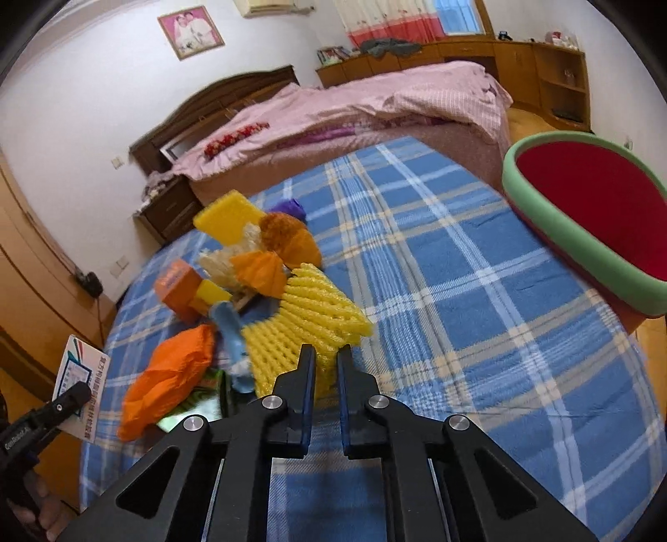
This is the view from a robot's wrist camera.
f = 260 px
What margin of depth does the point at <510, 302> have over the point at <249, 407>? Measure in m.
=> Along the optical axis, the point at <510, 302> lies beyond the point at <249, 407> by 0.049 m.
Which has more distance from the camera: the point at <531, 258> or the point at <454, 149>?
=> Looking at the point at <454, 149> and the point at <531, 258>, the one further back is the point at <454, 149>.
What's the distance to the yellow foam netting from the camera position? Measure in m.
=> The estimated depth of the yellow foam netting from the camera is 0.139 m.
